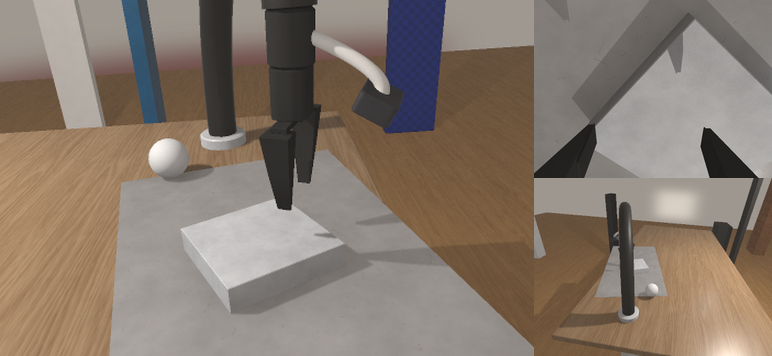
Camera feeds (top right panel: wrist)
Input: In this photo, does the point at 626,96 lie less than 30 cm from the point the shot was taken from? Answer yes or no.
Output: Yes.
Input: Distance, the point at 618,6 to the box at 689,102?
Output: Estimated: 9.5 cm.
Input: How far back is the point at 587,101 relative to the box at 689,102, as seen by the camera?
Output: Estimated 3.7 cm.
